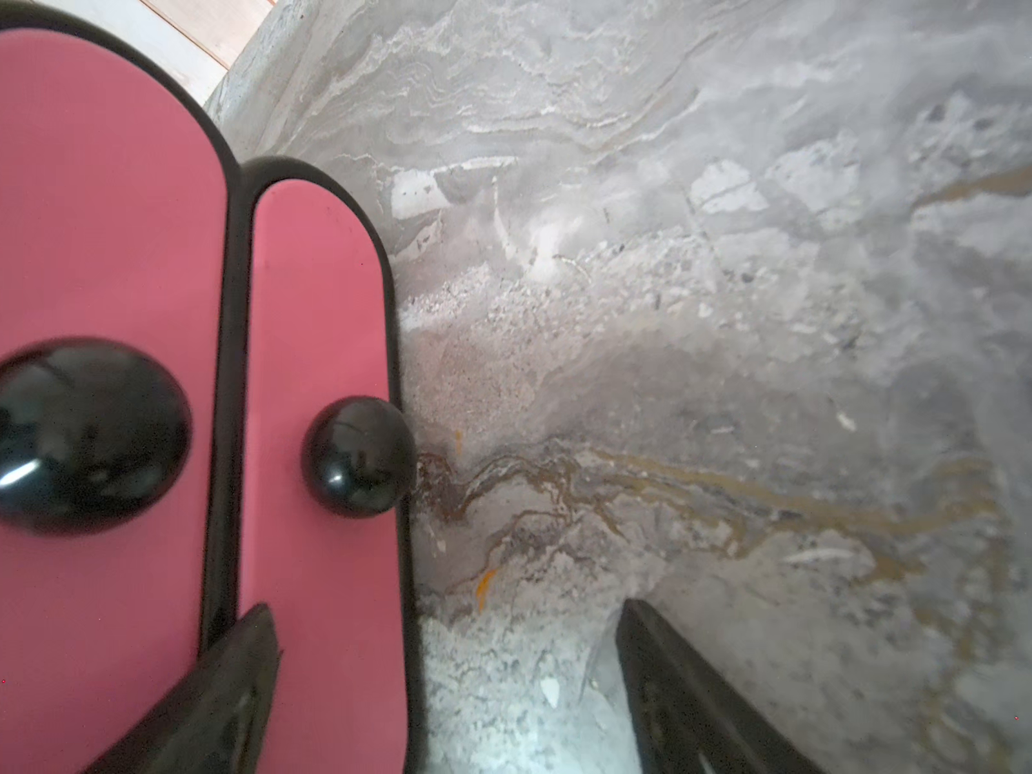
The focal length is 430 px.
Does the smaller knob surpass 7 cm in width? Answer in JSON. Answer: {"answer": false}
